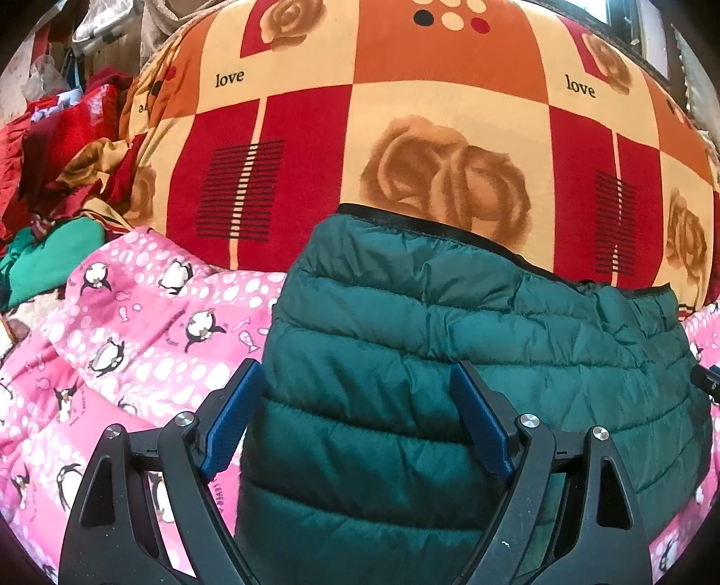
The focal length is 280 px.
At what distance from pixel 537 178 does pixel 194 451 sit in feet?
1.287

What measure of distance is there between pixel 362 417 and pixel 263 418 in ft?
0.153

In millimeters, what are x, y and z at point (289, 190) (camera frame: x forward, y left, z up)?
(324, 83, 132)

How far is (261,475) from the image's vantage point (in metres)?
0.102

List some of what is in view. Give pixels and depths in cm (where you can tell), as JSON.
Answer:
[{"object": "rose-patterned blanket", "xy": [405, 113], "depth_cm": 28.1}, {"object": "green quilted jacket", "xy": [450, 360]}, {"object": "pink penguin-print blanket", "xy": [149, 333], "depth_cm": 23.7}]

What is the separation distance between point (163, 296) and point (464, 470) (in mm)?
349

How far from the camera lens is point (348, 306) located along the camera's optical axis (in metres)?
0.152

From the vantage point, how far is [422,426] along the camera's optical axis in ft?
0.369

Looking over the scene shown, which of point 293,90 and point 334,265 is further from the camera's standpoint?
point 293,90

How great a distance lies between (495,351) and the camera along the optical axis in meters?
0.134

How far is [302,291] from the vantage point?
6.34 inches

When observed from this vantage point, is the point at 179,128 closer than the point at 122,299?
No

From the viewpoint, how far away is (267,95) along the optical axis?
313mm

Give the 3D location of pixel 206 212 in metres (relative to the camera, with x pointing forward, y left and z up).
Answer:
(0.341, 0.212, 0.119)

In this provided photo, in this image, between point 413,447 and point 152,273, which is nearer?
point 413,447

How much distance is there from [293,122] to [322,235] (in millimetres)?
247

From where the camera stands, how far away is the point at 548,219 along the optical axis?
10.87 inches

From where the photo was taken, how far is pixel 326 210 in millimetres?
319
